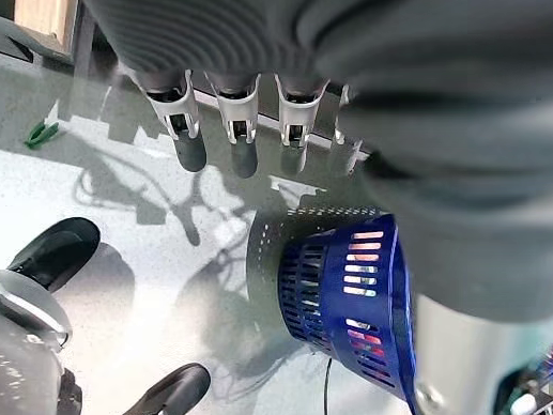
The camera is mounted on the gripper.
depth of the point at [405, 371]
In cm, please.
38.5 cm
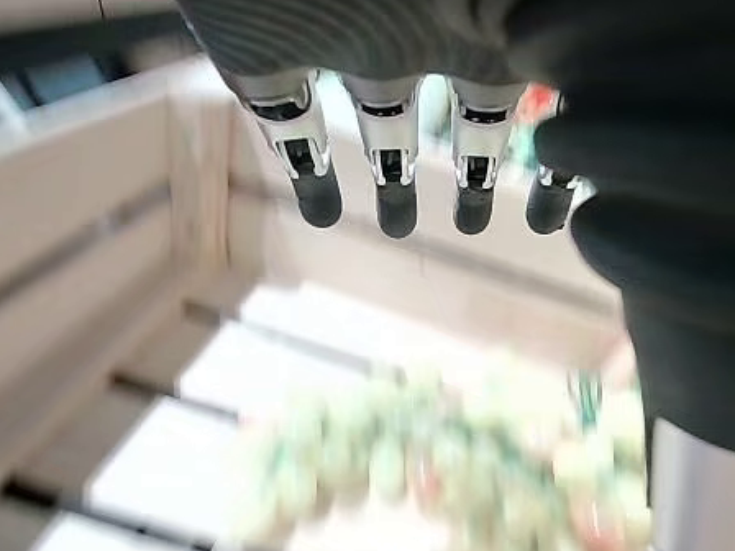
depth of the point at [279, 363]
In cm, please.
36.3 cm
